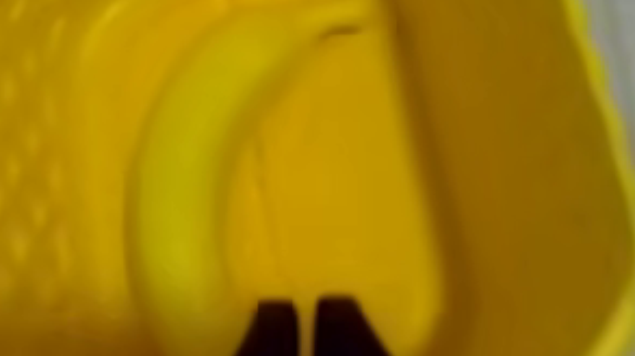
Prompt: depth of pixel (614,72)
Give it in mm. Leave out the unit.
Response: 301

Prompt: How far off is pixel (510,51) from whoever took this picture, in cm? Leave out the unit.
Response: 22.9

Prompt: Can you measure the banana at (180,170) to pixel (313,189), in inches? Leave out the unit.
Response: 1.9

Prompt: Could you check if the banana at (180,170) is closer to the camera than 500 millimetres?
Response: yep

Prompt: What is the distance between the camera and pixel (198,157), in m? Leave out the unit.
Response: 0.300

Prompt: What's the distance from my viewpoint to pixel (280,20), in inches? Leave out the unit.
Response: 12.3

